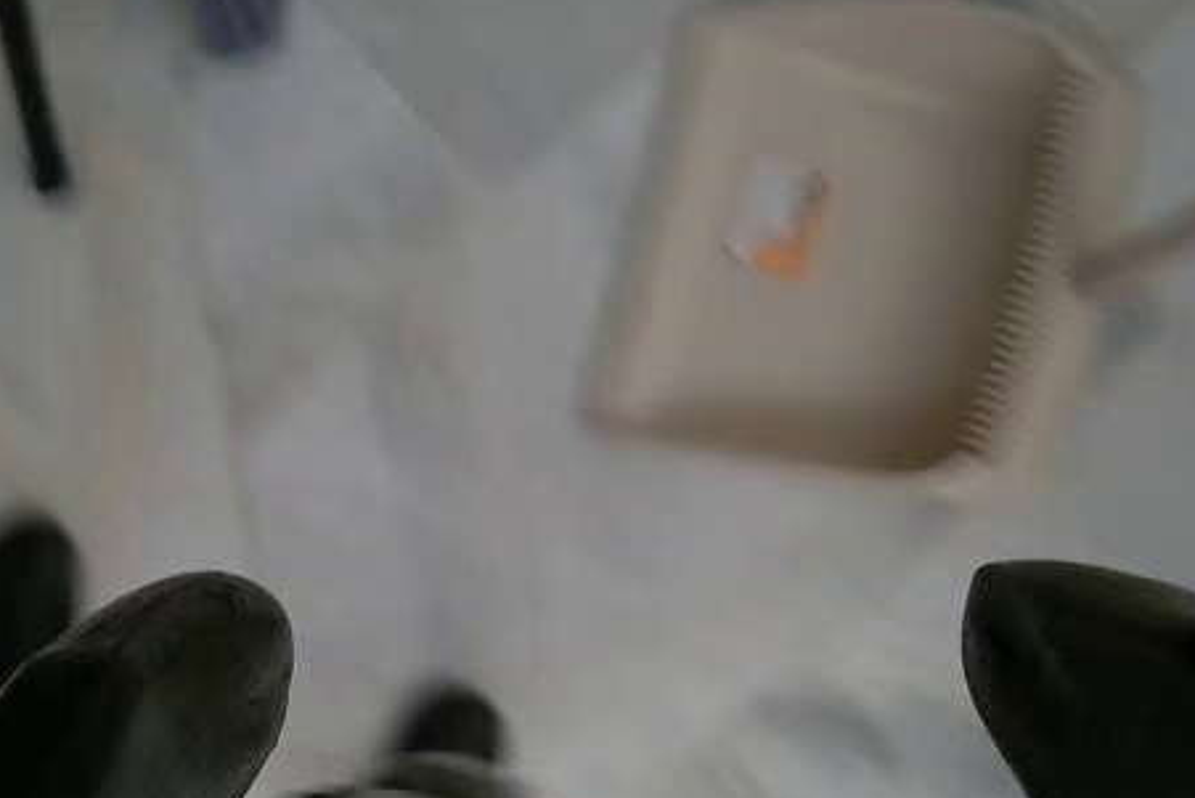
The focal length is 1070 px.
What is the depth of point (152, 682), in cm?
7.4
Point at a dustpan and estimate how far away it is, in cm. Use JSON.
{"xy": [865, 242], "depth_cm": 61.1}
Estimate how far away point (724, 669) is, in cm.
63.3
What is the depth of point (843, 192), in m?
0.613
